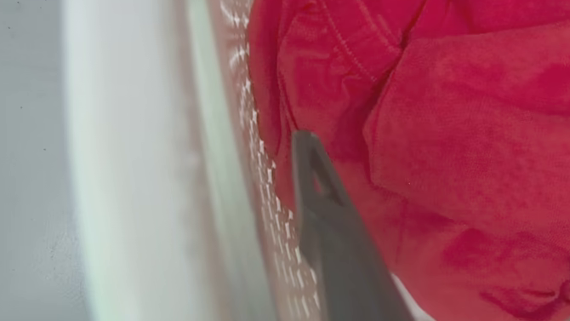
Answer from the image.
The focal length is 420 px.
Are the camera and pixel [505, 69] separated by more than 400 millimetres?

nope

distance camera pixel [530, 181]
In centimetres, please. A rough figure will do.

15 centimetres

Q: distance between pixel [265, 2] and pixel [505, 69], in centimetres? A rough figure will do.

10 centimetres

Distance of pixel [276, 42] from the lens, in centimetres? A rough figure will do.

18 centimetres

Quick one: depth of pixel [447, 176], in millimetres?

153 millimetres

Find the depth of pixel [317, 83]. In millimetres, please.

169 millimetres

